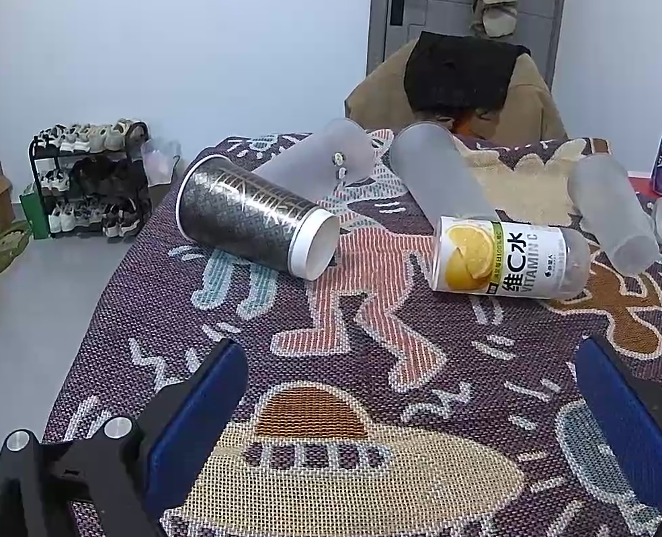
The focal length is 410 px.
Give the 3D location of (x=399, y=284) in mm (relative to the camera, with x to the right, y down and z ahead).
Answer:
(59, 14, 356)

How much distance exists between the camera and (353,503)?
199 mm

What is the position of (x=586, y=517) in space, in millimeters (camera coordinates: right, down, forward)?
(133, 148, 169)

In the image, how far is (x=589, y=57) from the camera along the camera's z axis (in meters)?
1.289

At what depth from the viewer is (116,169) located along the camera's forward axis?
1.679 m

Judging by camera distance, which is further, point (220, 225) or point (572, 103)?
point (572, 103)

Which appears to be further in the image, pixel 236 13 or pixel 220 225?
pixel 236 13

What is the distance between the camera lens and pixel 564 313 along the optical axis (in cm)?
30.8

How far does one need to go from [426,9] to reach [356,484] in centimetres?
178.2

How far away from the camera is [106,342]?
0.276 m

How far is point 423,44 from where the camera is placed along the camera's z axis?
0.999 meters

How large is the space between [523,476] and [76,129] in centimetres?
208.2

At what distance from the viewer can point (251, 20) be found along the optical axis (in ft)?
4.918

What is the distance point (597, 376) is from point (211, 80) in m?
1.873

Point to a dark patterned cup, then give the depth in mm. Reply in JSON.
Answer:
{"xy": [253, 215], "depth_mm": 339}

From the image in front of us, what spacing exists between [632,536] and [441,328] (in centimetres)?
21.0

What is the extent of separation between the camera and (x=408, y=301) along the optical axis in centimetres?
33.8

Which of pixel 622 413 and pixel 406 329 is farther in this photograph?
pixel 406 329
